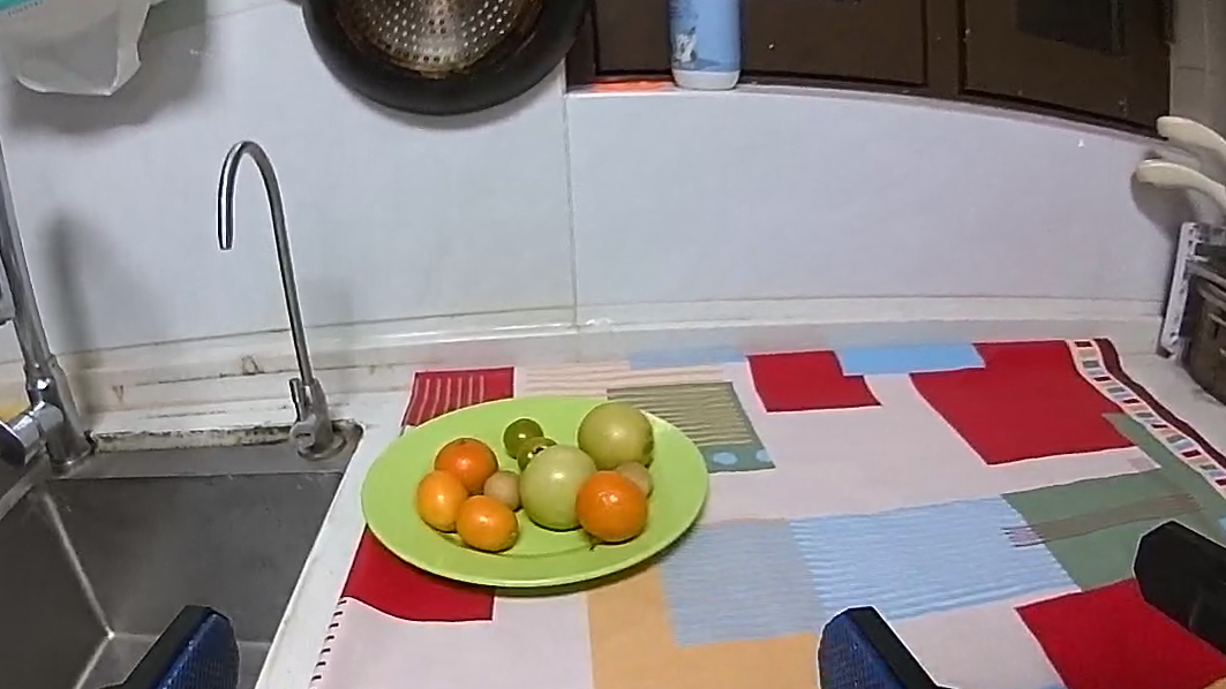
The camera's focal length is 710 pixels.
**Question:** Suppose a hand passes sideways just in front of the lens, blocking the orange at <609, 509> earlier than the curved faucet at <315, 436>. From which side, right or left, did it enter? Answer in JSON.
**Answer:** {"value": "right"}

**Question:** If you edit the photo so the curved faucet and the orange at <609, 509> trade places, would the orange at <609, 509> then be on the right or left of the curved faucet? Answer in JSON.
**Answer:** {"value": "left"}

